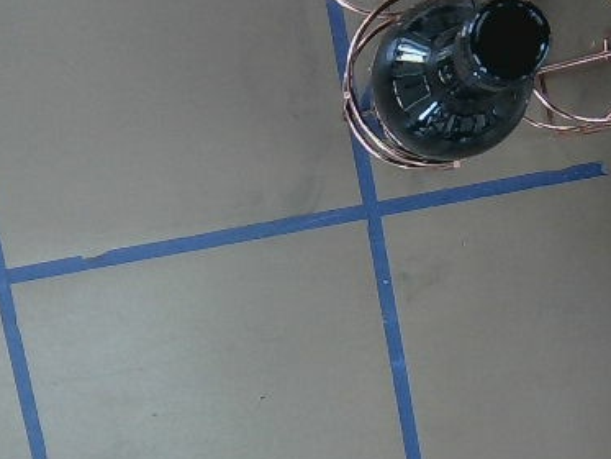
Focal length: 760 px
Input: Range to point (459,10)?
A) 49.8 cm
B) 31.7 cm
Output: B
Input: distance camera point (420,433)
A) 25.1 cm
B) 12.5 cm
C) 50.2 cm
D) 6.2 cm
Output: C
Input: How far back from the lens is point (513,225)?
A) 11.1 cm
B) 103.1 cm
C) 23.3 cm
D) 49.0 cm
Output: D
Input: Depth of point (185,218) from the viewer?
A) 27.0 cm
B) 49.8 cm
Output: B
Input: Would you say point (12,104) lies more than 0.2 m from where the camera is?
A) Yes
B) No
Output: A
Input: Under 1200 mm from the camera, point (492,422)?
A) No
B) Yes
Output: B
